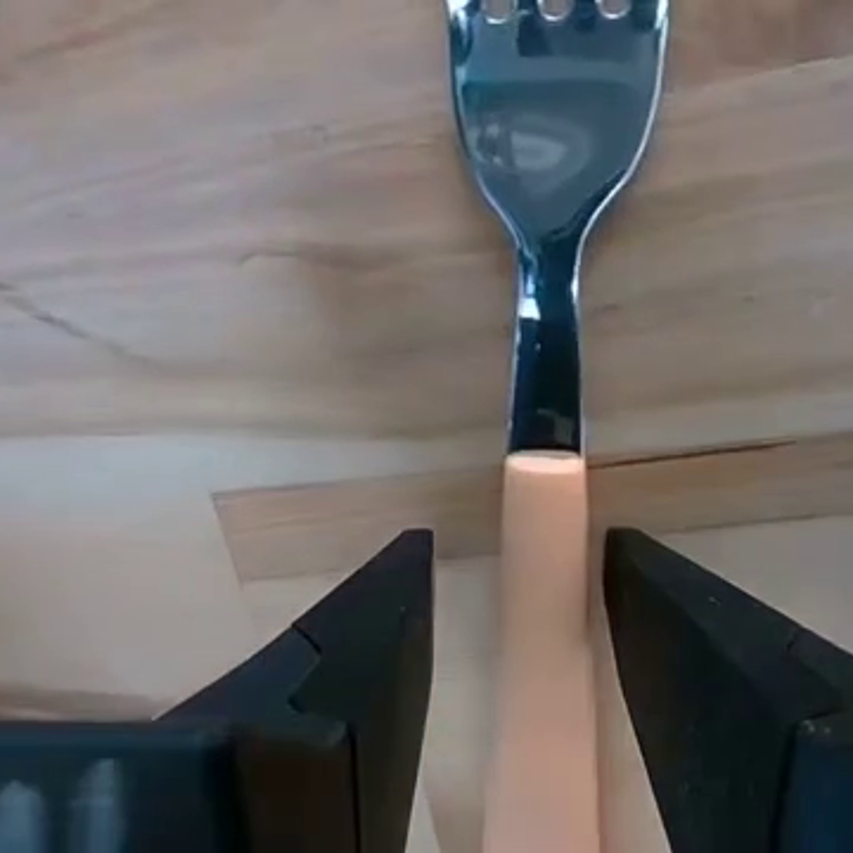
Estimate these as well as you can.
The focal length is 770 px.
Question: Looking through the gripper camera, what's the vertical distance between the gripper's aim line and the fork at (553, 72)? I need it in m.
Answer: up by 0.064 m

Question: how far to strafe and how far to raise or lower to aim at the orange handle at (541, 785)
I need it in m.
Answer: right by 0.003 m and down by 0.037 m

